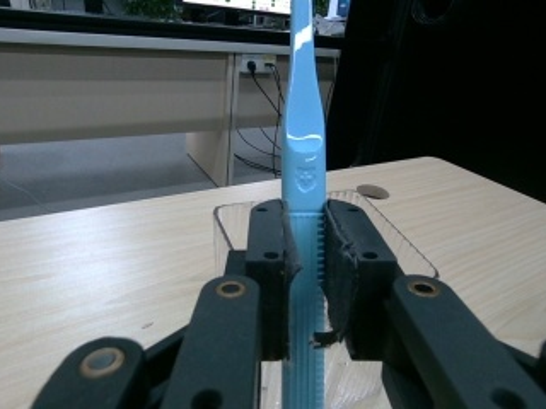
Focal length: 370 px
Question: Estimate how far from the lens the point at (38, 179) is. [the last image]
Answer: 2.00 meters

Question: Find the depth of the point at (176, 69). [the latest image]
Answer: 1.65 meters

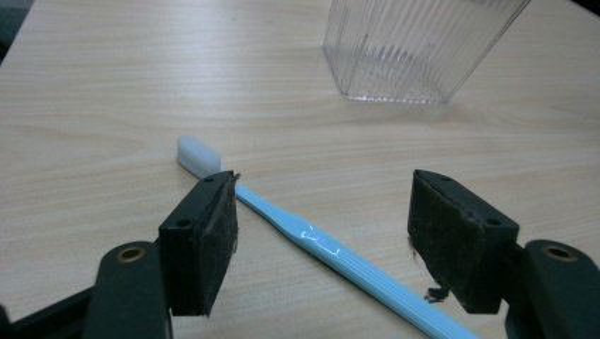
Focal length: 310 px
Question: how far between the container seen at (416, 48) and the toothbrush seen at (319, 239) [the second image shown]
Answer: 0.15 meters

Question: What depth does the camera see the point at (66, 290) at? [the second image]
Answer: 0.12 meters

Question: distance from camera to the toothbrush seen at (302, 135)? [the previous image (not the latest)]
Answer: 0.10 meters

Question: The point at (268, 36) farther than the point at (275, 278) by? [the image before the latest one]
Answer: 1.21 meters

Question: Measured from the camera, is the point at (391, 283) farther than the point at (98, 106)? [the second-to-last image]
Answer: no

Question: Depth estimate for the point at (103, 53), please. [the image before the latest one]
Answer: 1.48 meters

